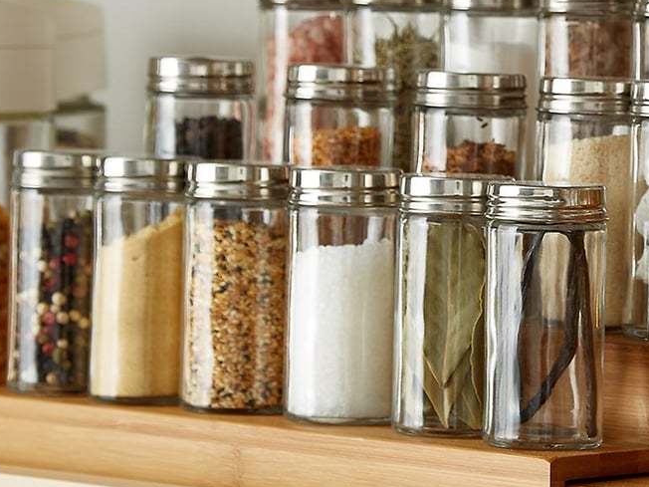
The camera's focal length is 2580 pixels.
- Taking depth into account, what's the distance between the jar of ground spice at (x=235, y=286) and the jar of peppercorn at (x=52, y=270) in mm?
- 97 millimeters
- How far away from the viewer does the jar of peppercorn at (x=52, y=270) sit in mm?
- 1155 millimeters
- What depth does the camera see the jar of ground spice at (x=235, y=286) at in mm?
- 1108 millimeters
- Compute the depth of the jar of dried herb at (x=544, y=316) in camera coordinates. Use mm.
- 1034 millimeters
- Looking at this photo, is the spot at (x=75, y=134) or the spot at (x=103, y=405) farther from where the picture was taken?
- the spot at (x=75, y=134)
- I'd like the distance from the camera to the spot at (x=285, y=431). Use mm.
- 1075 millimeters
